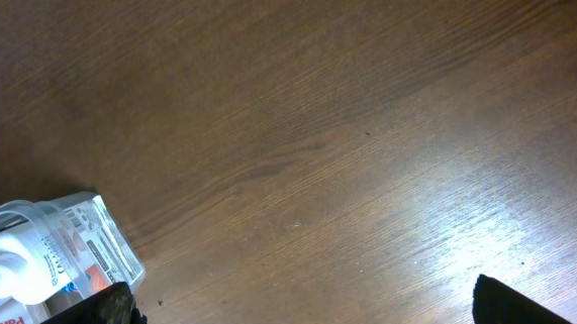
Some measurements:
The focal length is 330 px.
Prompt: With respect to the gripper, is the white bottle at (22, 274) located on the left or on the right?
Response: Left

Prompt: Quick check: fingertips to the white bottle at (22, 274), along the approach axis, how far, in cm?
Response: 11.9 centimeters

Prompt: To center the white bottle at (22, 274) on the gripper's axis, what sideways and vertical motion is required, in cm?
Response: Left 20.2 centimeters / down 9.4 centimeters

